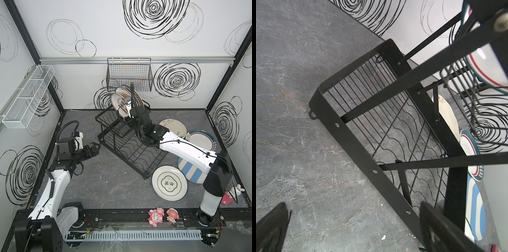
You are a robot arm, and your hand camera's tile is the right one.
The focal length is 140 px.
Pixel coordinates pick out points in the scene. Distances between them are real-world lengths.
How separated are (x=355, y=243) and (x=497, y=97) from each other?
89.7cm

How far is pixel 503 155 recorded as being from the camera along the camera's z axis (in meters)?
0.130

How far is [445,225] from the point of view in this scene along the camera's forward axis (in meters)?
0.077

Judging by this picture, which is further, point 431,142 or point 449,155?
point 449,155

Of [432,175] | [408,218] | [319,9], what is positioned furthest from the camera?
[432,175]

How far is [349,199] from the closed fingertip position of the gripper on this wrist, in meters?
0.177

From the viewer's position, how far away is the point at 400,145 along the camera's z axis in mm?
358

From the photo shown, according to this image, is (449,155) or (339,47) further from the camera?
(449,155)

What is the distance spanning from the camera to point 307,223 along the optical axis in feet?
0.623

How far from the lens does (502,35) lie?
0.312ft

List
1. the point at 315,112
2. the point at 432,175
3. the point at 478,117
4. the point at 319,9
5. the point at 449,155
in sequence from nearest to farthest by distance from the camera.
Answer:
the point at 315,112, the point at 319,9, the point at 432,175, the point at 449,155, the point at 478,117

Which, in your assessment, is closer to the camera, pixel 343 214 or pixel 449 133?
pixel 343 214

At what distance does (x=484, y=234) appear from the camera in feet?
1.923

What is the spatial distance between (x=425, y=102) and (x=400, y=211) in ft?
0.929

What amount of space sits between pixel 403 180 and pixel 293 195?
6.55 inches

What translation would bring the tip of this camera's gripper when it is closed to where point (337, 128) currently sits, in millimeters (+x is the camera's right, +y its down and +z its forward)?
(-51, -49, 120)

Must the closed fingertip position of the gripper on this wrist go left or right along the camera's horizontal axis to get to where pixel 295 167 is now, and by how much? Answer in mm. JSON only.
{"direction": "left", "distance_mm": 115}

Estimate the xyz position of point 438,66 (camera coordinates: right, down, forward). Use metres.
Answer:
(0.038, -0.039, 0.110)

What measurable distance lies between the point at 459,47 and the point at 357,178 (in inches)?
9.54

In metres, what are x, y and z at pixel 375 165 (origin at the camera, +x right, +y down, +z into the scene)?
(-0.012, 0.059, 0.222)

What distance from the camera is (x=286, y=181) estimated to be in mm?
183

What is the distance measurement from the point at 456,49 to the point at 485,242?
71.3 cm

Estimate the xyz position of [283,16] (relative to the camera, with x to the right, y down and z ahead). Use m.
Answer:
(-0.195, -0.203, 0.249)

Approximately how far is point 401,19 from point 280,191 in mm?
554

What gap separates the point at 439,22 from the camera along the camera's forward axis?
0.523 meters

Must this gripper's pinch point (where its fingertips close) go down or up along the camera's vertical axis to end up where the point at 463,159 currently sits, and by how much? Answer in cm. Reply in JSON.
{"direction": "up", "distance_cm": 2.3}

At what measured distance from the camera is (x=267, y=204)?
16.0 cm
